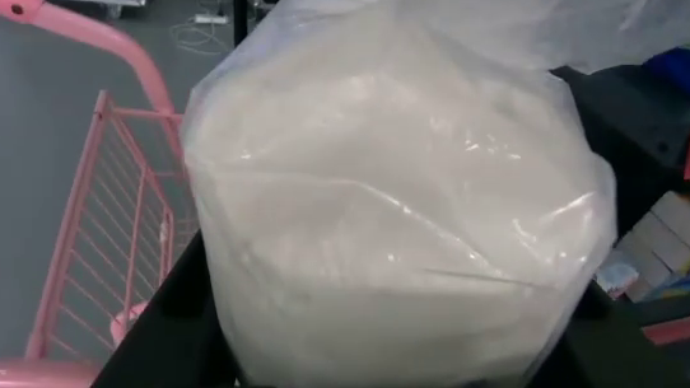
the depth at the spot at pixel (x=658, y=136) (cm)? 37.9 cm or so.
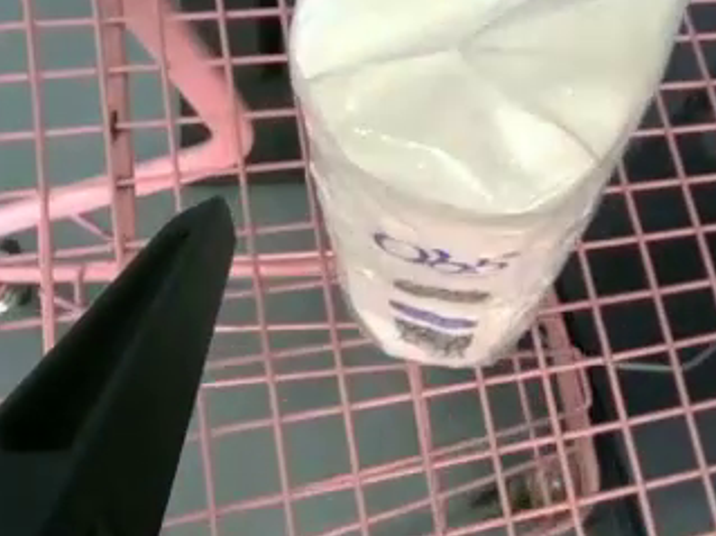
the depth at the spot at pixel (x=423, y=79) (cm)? 13.1 cm or so.
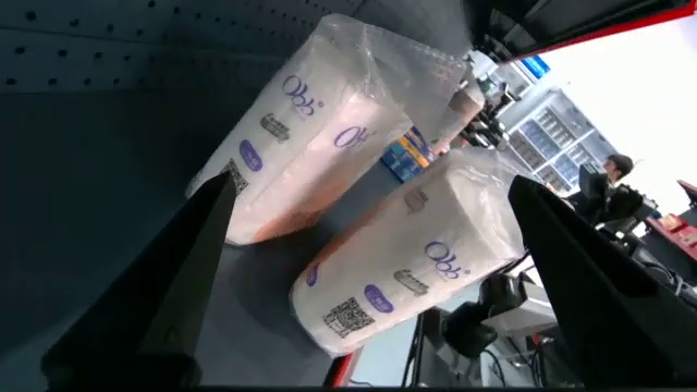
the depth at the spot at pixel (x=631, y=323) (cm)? 7.1 cm or so.
